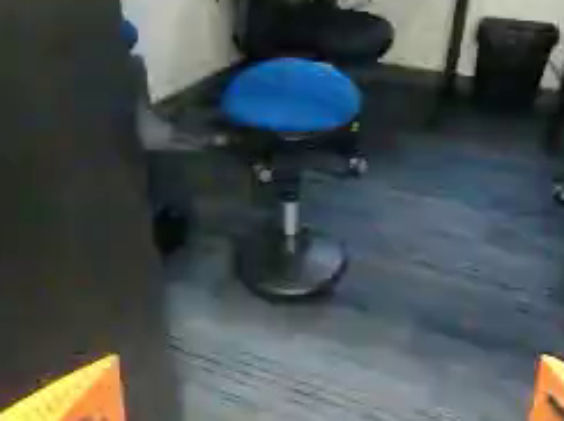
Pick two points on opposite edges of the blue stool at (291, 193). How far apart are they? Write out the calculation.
Actual span ~ 60.3 cm
Endpoints: (291, 58), (291, 297)
Span in the image = 297 - 58 = 239 px
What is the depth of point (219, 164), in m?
2.137
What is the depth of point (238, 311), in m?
1.455
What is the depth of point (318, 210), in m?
1.882
